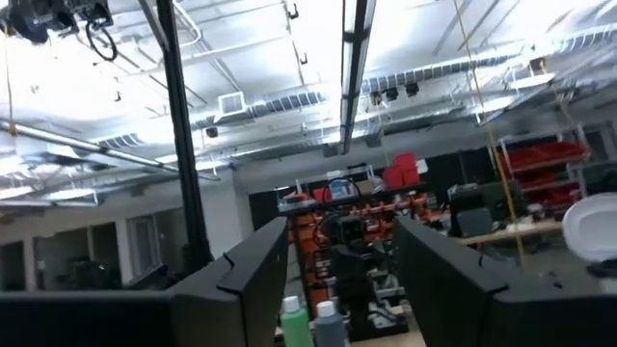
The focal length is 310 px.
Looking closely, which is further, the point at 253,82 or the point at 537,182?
the point at 537,182

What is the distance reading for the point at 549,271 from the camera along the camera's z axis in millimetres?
3012

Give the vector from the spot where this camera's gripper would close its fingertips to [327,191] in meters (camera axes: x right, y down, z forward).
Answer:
(0.133, 0.119, 2.539)

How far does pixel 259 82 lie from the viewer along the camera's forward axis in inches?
143.81

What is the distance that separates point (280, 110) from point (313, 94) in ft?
1.559

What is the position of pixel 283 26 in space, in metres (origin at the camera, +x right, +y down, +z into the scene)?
(-0.249, -1.401, 2.927)

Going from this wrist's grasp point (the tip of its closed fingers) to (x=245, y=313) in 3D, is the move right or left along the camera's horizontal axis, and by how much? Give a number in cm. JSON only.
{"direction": "left", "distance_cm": 2.3}

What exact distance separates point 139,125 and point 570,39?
5298 millimetres

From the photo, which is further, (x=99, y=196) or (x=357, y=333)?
(x=99, y=196)

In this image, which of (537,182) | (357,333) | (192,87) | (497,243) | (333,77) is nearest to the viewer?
(357,333)

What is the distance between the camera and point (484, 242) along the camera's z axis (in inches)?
85.49

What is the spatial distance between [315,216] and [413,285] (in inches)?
105.01

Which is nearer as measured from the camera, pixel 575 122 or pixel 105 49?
pixel 105 49

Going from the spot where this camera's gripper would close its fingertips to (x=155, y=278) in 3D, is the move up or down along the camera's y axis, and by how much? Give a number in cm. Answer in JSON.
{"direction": "down", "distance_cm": 29.7}

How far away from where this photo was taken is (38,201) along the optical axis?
439.8 centimetres

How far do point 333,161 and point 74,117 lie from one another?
3.357m

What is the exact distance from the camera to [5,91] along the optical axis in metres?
2.757

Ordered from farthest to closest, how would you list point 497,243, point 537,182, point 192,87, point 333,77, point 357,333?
point 537,182, point 333,77, point 192,87, point 497,243, point 357,333

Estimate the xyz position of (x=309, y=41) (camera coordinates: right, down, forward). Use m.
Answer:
(-0.004, -1.344, 3.138)

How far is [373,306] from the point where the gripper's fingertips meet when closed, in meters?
0.724

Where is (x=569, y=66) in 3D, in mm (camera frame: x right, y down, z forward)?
(3443, -1438, 4102)

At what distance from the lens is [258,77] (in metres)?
3.567

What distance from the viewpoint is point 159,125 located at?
4.041 metres

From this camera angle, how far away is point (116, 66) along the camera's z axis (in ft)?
9.844

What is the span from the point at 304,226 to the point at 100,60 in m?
2.442

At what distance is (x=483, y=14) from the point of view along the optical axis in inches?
125.79

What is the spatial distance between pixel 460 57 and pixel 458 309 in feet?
14.152
